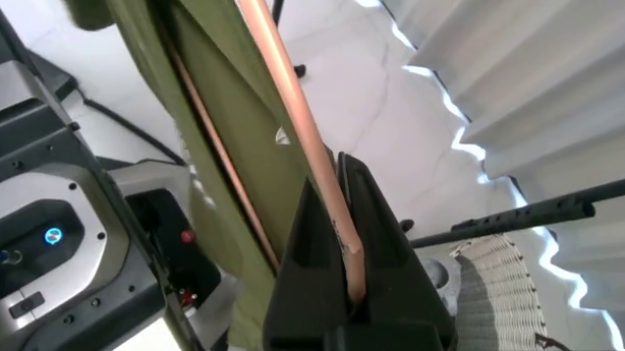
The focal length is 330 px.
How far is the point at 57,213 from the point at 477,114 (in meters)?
1.470

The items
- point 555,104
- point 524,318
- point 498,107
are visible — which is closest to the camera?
point 524,318

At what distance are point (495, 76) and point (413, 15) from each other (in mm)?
445

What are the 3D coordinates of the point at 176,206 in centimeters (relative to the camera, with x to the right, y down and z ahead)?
(-32.9, 7.4, 79.2)

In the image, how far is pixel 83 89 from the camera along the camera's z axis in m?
1.057

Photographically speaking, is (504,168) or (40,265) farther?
(504,168)

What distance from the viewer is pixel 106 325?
31.8cm

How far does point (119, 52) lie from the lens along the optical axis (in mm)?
1129

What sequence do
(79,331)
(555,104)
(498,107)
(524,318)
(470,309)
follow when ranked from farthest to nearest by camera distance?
(498,107)
(555,104)
(470,309)
(524,318)
(79,331)

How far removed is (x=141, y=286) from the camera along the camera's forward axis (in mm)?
333

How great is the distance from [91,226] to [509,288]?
0.898 m

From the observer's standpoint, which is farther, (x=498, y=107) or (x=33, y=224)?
(x=498, y=107)

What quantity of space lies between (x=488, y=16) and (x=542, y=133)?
0.460m

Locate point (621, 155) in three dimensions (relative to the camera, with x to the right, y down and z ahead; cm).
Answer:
(97.1, -6.4, 103.2)

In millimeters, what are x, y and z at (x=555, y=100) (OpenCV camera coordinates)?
(793, -247, 1071)

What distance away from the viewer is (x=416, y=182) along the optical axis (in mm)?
1308

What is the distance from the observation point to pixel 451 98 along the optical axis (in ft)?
4.768

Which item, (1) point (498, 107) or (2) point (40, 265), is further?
(1) point (498, 107)

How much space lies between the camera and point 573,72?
0.995m

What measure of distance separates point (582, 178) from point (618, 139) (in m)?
0.191

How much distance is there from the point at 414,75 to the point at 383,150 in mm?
420

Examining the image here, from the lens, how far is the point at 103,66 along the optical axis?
1.099m

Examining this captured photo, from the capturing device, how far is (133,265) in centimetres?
33.9
